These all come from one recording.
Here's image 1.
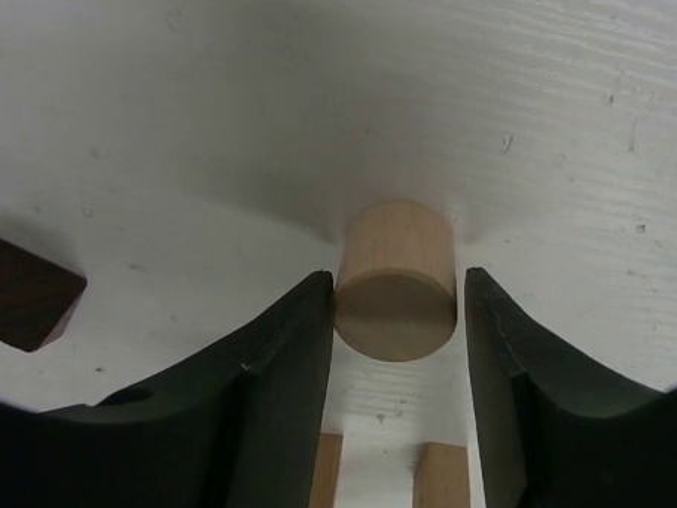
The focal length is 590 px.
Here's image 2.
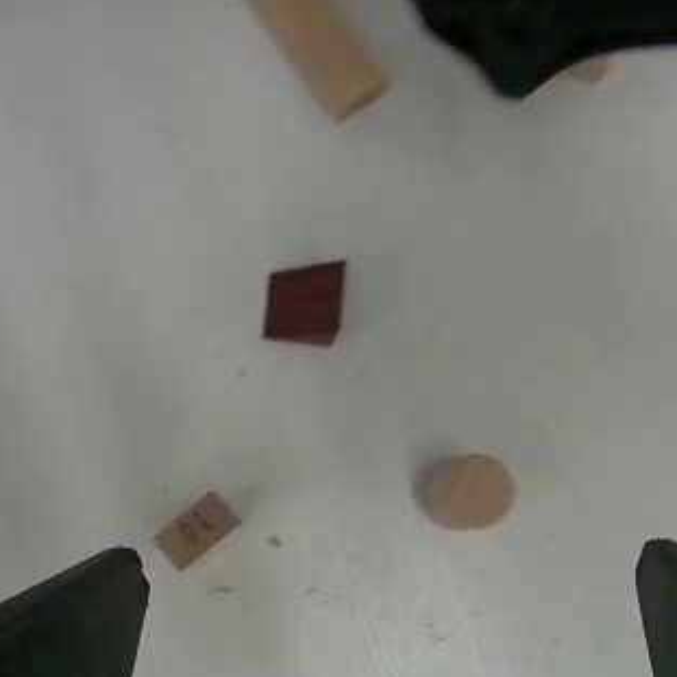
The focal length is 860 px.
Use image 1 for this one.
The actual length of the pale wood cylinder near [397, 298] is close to 0.04 meters.
